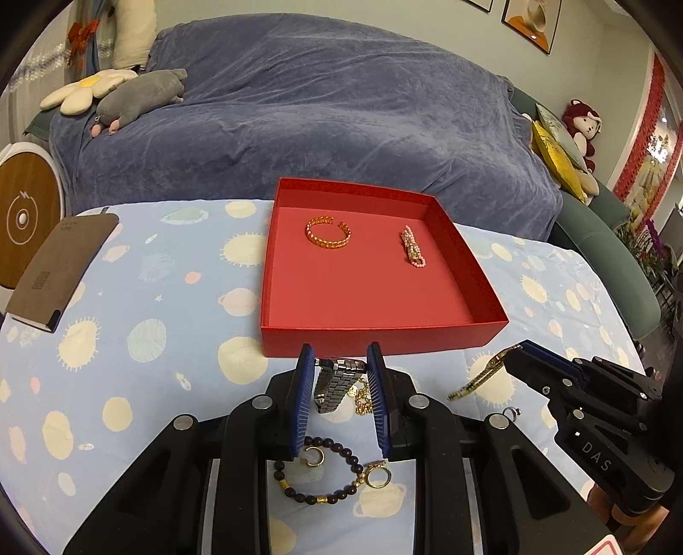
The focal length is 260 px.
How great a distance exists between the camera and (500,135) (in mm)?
1015

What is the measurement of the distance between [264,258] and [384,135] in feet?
2.216

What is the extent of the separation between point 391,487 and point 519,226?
3.734 ft

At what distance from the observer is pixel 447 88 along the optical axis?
986 mm

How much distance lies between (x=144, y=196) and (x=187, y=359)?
2.601 feet

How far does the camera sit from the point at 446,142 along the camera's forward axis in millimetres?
862

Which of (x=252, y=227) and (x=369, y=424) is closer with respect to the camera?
(x=369, y=424)

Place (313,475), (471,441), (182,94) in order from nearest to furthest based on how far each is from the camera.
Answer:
(471,441), (313,475), (182,94)

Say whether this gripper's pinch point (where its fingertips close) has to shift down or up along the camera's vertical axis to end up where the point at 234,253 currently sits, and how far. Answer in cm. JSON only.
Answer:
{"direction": "up", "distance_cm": 7.4}

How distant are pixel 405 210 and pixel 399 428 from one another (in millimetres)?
378

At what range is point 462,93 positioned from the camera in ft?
3.295

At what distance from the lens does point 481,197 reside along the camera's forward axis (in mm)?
854

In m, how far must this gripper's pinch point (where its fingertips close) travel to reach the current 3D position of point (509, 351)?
0.109

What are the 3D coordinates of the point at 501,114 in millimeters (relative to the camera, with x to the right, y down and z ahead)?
(893, -972, 1050)

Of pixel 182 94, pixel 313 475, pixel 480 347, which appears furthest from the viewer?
pixel 182 94

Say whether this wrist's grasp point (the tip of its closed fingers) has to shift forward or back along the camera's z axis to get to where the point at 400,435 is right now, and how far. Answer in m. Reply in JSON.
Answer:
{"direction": "back", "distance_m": 0.063}

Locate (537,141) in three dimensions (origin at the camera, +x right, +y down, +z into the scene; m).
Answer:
(1.119, -0.834, 1.039)

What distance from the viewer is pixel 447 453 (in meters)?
0.055

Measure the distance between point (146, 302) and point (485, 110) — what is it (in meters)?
1.577

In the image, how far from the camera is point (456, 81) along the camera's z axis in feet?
3.250

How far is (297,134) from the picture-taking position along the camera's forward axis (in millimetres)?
680

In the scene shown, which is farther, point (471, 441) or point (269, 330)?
point (269, 330)

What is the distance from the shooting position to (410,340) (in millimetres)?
226

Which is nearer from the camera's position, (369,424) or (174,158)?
(369,424)

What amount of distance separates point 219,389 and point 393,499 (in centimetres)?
16.7

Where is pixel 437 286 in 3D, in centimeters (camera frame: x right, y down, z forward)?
(12.0, 0.0, 32.1)

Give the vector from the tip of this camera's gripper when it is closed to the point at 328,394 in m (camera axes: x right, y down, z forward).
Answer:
(-0.008, 0.030, 0.020)
